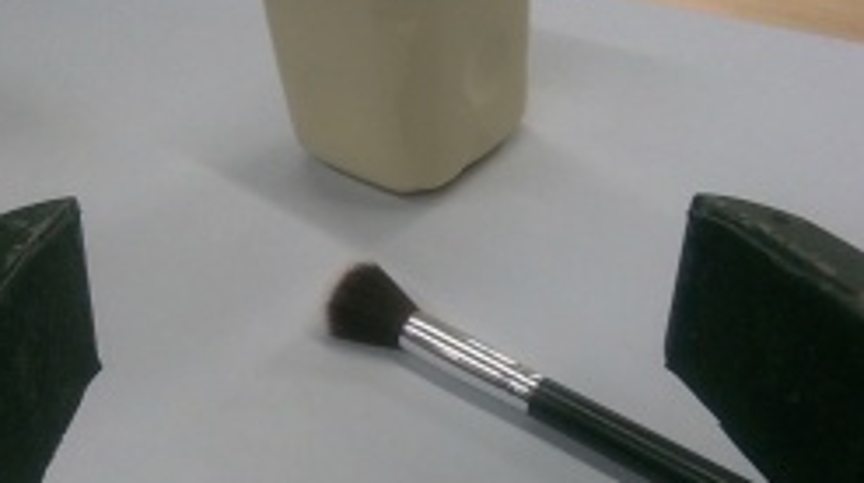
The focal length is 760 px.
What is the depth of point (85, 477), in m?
0.224
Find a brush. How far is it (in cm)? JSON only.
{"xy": [543, 397], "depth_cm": 20.8}
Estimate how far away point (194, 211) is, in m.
0.319
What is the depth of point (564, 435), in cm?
20.7
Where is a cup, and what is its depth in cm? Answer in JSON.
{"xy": [400, 8], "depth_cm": 24.7}
